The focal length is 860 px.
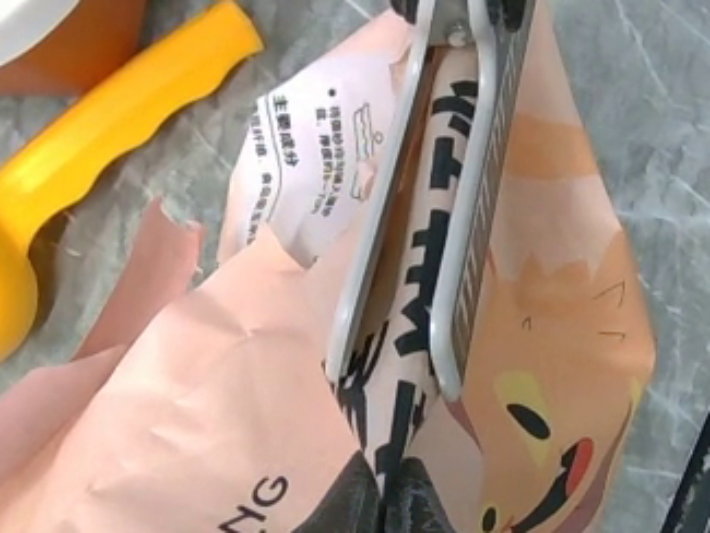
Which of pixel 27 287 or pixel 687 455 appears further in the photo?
pixel 27 287

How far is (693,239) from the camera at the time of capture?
0.958ft

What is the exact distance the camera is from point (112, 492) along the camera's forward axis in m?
0.163

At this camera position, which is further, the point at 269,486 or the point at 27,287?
the point at 27,287

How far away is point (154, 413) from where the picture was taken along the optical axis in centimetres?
17.7

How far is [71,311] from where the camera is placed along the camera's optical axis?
33.3 cm

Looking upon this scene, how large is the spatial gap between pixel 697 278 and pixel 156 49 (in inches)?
8.09

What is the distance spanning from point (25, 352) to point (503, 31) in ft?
0.810

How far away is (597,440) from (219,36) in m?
0.198

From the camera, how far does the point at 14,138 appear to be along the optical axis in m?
0.353

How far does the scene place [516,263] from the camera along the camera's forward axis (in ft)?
0.658

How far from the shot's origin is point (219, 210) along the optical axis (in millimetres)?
328

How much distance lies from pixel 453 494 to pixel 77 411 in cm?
8.0

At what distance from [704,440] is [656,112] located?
11.7cm

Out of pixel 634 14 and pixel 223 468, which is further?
pixel 634 14

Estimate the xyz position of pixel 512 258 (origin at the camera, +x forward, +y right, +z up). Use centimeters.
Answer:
(20.0, 3.7, 0.2)

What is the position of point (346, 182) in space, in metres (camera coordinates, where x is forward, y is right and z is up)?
(0.216, -0.002, 0.020)

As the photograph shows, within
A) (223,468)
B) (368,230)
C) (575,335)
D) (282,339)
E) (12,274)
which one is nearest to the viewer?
(368,230)

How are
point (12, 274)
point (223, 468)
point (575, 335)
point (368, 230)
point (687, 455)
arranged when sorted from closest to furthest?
point (368, 230) → point (223, 468) → point (575, 335) → point (687, 455) → point (12, 274)

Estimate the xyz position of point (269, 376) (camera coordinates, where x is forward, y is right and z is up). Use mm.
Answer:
(179, -18, -23)

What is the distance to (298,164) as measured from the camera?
22.8 centimetres

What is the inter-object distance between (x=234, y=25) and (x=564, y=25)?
11.9 cm

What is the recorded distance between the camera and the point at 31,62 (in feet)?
0.954
